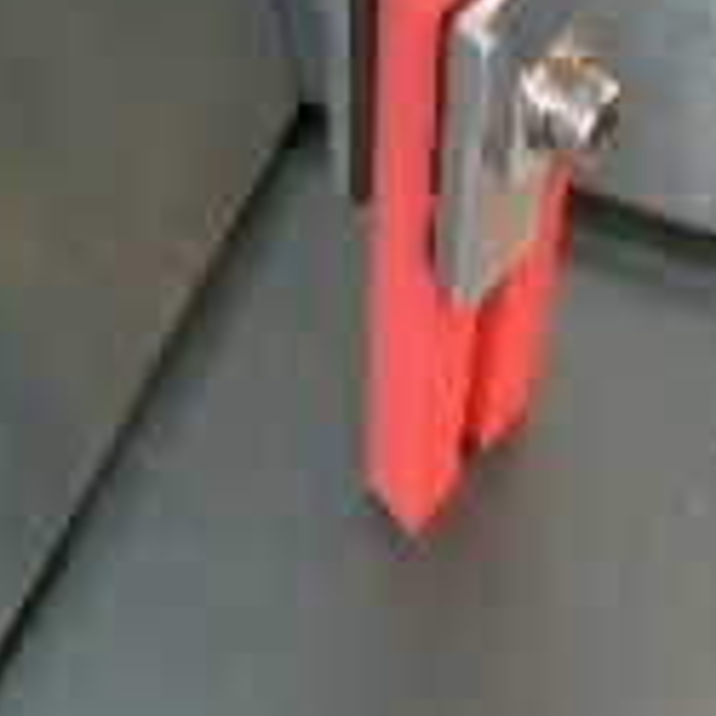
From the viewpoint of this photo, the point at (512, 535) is 196 mm away.
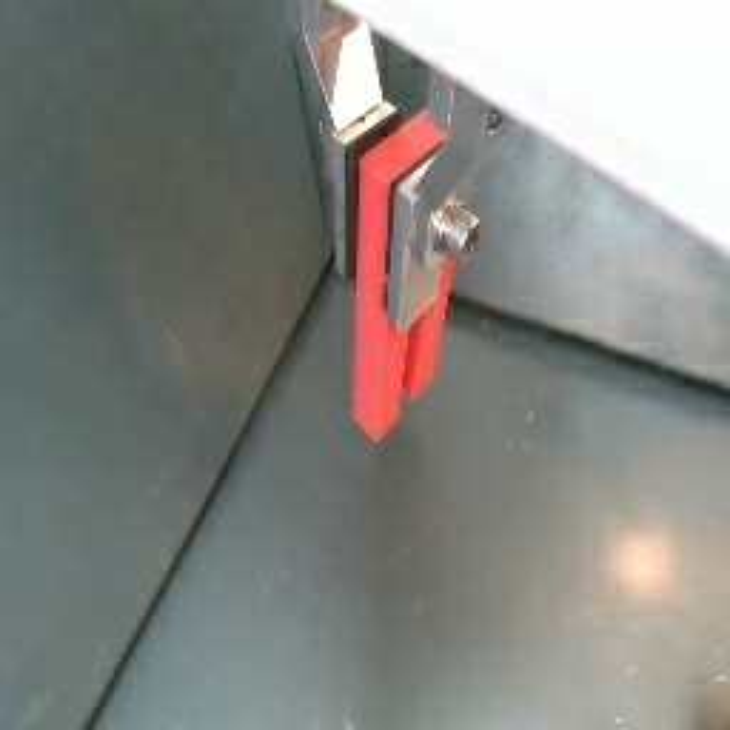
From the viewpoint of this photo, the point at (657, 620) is 182 mm away.
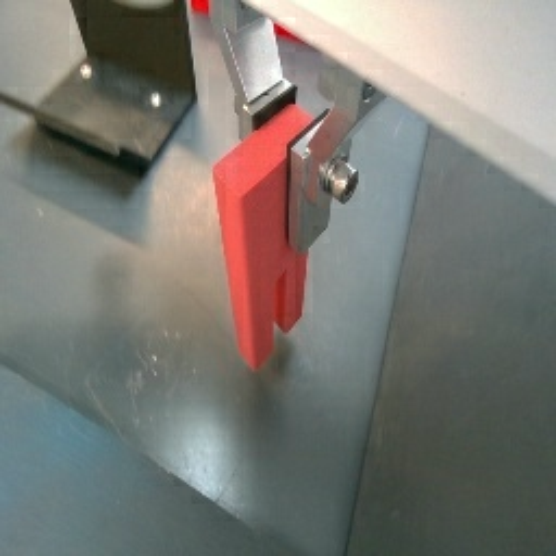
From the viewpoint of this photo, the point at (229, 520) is 164 mm away.
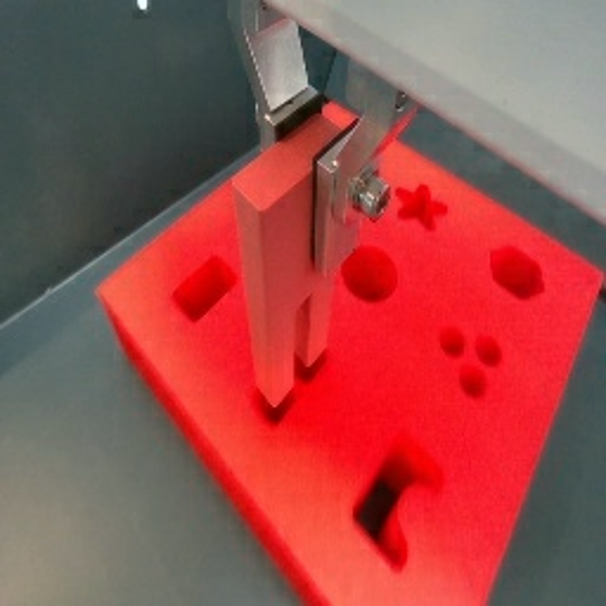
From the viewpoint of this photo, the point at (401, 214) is 266 mm away.
